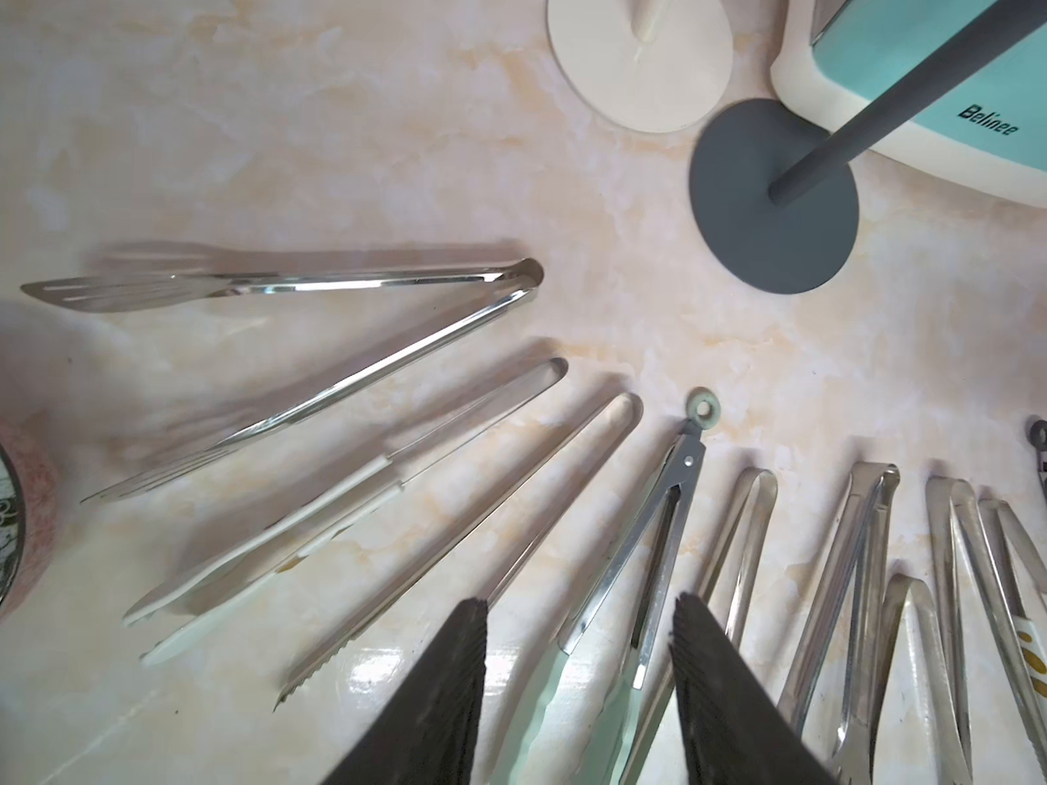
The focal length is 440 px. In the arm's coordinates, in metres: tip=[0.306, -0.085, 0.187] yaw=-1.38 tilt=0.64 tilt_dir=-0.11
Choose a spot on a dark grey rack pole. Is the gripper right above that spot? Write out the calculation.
Dark grey rack pole: pixel (865, 123)
Where the gripper would land: (514, 507)
Error right in the image ≈ 0.182 m
Error up in the image ≈ 0.196 m
Image right, in the arm's axes = (cos(yaw), sin(yaw)) = (cos(-1.38), sin(-1.38)) = (0.190, -0.982)
Image up, in the arm's axes = (-sin(yaw), cos(yaw)) = (0.982, 0.190)
Move = error right × image right + error up × image up = 0.182 × (0.190, -0.982) + 0.196 × (0.982, 0.190) = (0.227, -0.141) m
New position = tip + move = (0.306, -0.085) + (0.227, -0.141) = (0.533, -0.226) m
Length of the move = √(0.227² + (-0.141)²) = 0.267 m
Lined up (within 0.02 m)? 0.267 ≥ 0.02, so no
